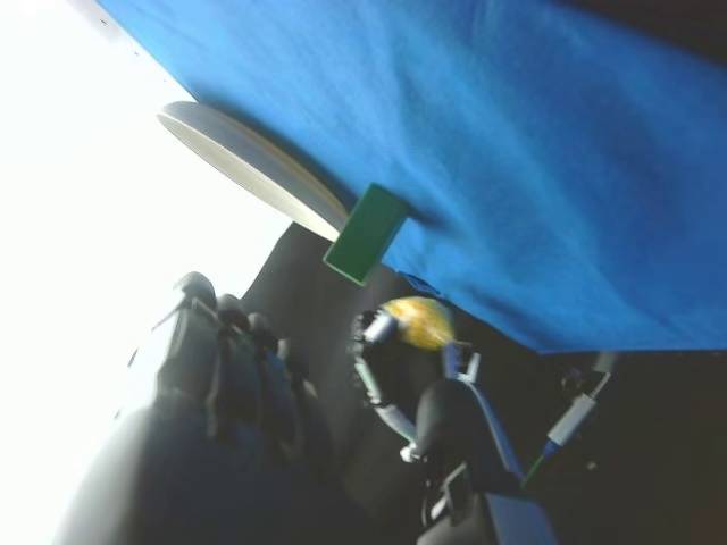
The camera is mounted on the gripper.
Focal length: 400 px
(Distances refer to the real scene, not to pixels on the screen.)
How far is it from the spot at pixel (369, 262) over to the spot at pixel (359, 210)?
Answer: about 30 mm
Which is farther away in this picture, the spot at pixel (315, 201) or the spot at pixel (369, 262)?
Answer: the spot at pixel (315, 201)
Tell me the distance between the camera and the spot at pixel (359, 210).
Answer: about 223 mm
